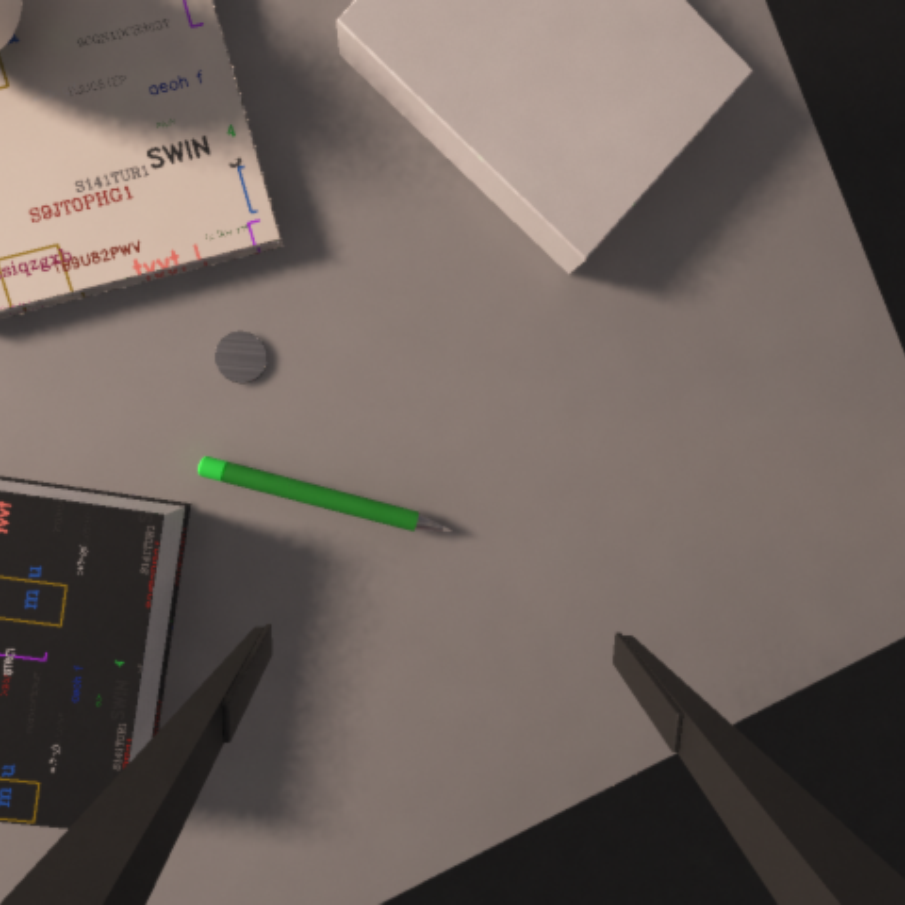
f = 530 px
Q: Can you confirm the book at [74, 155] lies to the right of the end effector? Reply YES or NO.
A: NO
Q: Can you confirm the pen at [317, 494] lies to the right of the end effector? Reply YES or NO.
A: NO
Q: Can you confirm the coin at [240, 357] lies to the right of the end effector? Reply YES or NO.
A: NO
